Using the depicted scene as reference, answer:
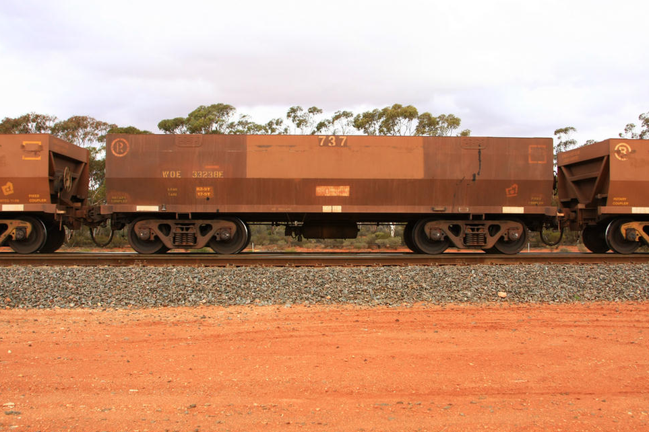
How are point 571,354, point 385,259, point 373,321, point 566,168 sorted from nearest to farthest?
point 571,354 → point 373,321 → point 385,259 → point 566,168

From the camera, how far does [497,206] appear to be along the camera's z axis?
1099 centimetres

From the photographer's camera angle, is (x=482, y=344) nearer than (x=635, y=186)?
Yes

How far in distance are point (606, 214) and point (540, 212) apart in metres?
1.63

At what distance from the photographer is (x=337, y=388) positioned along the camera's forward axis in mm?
3617

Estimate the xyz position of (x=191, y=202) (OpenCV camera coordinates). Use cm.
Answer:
(-334, -33, 1081)

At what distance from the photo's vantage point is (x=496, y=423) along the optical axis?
3037mm

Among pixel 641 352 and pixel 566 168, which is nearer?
pixel 641 352

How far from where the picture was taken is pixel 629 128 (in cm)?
3217

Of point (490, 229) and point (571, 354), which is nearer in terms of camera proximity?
point (571, 354)

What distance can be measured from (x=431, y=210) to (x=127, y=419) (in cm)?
894

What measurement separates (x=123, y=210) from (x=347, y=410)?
928 centimetres

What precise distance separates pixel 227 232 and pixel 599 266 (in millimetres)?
8344

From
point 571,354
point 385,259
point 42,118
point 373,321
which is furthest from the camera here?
point 42,118

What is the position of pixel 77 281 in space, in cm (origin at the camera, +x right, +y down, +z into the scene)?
(-410, 109, 721)

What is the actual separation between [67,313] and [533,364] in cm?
597

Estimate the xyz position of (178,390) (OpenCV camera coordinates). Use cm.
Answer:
(-119, 143, 356)

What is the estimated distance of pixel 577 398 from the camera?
136 inches

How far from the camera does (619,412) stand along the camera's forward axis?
3210 millimetres

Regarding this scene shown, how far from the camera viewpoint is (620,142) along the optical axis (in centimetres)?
1073

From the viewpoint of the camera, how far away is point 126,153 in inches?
430

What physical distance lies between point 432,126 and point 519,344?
101ft

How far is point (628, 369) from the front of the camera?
4046mm
